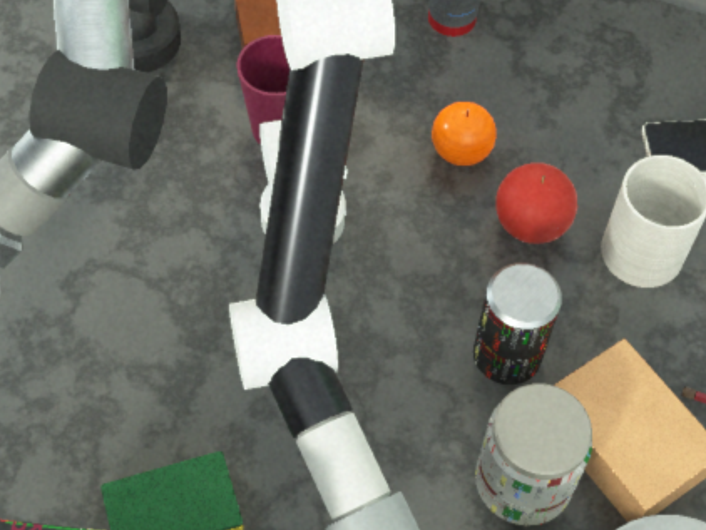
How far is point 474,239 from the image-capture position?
1335 millimetres

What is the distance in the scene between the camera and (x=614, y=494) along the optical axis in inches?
46.52

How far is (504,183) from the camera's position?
1.304 metres

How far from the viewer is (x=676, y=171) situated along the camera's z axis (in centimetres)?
127.2

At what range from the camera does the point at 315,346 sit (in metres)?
0.964

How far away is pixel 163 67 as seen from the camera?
1.434 metres

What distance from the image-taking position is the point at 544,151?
54.86 inches

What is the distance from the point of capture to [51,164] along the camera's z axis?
0.975 meters

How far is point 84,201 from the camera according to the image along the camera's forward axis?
1.344 m
